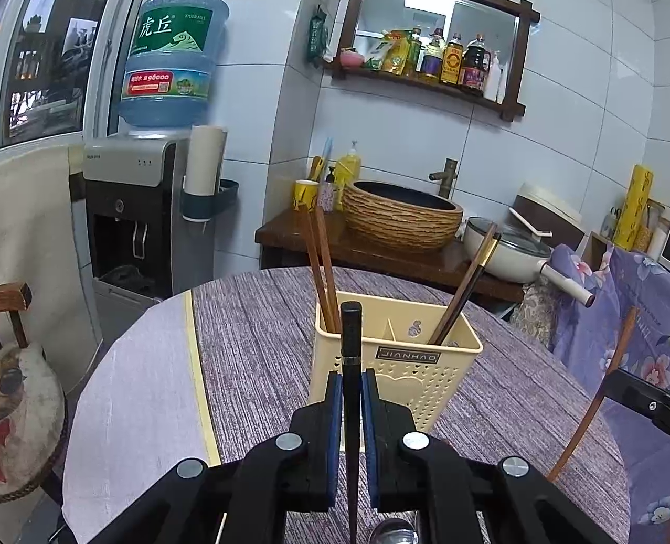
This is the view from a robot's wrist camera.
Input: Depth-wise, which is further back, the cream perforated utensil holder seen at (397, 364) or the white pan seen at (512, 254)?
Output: white pan
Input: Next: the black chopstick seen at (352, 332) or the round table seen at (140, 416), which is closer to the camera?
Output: black chopstick
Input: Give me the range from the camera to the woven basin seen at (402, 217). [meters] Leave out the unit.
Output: 0.836
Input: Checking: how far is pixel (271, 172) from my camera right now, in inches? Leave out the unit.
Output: 36.0
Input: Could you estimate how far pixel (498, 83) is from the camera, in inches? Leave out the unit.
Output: 36.2
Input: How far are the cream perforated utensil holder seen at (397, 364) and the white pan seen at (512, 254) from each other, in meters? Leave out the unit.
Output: 0.692
